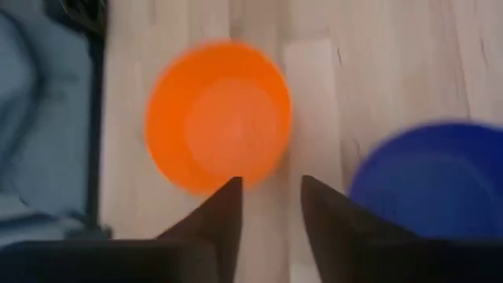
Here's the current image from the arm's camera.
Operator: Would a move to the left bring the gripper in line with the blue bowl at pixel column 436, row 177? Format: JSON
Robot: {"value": false}
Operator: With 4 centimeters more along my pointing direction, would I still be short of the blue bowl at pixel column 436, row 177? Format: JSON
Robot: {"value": true}
